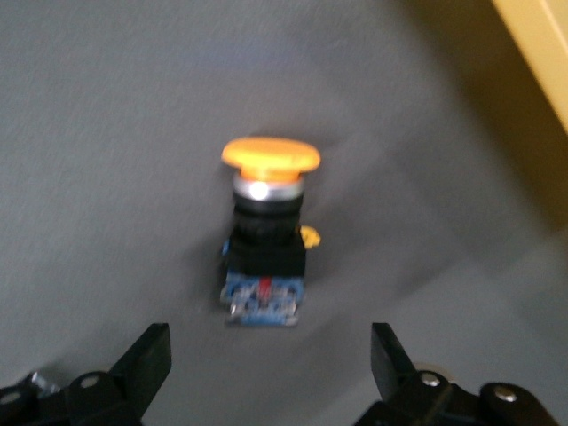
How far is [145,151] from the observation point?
149mm

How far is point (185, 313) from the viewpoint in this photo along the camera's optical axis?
0.175m

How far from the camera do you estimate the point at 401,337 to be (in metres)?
0.195

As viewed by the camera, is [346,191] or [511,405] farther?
[346,191]

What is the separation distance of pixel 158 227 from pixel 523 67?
182 mm

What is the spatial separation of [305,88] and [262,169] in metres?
0.045

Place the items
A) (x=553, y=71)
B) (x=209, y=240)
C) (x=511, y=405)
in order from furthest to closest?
1. (x=209, y=240)
2. (x=553, y=71)
3. (x=511, y=405)

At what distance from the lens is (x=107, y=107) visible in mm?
142

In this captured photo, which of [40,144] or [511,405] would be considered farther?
[40,144]

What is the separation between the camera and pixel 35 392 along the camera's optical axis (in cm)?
10.0

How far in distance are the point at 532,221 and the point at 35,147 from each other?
242 mm

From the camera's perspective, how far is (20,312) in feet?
0.538

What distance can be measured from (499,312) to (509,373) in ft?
0.157

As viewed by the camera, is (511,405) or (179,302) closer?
(511,405)

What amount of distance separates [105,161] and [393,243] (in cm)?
14.2

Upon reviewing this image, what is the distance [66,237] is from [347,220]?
0.132 meters

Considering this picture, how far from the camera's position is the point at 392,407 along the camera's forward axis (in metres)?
0.085

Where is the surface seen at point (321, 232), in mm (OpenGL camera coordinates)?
(17, -9, -171)

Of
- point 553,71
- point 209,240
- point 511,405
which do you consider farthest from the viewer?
point 209,240

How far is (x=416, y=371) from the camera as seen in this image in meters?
0.113

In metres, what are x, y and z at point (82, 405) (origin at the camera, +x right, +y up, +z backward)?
(-0.056, -0.052, -0.093)

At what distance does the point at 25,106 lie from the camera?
13.8cm

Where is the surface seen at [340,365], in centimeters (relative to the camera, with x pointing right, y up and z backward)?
(3.1, -8.7, -19.6)
